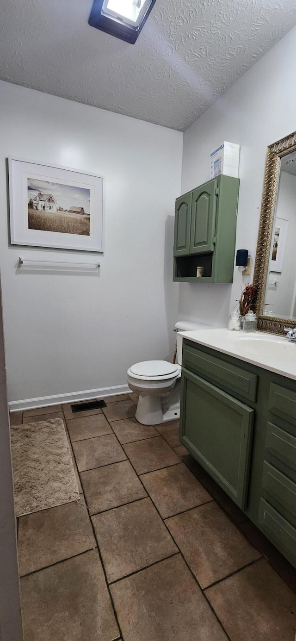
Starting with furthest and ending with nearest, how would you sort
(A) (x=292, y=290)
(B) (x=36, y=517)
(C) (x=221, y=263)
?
(C) (x=221, y=263) > (A) (x=292, y=290) > (B) (x=36, y=517)

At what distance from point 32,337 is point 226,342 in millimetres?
1589

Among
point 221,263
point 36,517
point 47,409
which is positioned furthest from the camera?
point 47,409

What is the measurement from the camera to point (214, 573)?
104 cm

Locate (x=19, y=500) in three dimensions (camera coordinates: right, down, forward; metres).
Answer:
(-0.66, 0.92, 1.36)

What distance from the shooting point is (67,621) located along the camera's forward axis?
0.88 m

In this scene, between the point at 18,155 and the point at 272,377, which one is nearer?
the point at 272,377

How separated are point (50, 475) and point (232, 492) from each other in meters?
1.00

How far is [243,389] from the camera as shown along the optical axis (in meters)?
1.12

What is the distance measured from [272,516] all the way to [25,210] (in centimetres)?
234

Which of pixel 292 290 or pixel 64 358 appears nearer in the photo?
pixel 292 290

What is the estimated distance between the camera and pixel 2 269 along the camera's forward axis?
6.68 ft

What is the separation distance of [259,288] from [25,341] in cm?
182

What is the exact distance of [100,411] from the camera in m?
2.25

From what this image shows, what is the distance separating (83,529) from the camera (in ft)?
3.97

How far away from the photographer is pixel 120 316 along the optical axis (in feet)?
8.16

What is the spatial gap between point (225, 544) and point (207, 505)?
0.63ft

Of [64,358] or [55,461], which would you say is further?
[64,358]

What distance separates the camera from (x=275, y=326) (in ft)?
5.16

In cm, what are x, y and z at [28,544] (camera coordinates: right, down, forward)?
(-51, 96, 114)

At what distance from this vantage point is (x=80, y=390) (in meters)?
2.44

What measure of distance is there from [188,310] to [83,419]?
132 cm

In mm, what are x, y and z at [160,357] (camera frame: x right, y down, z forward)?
(126, 375, 2727)
